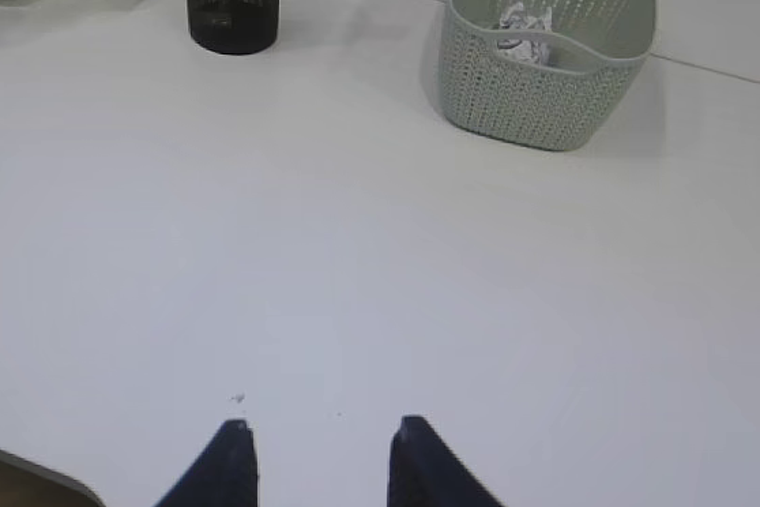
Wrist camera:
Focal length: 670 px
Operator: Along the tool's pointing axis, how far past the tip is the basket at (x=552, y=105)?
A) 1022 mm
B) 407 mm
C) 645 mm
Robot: B)
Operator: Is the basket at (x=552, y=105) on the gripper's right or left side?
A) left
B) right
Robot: B)
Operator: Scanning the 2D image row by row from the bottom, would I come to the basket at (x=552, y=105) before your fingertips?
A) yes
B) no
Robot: B)
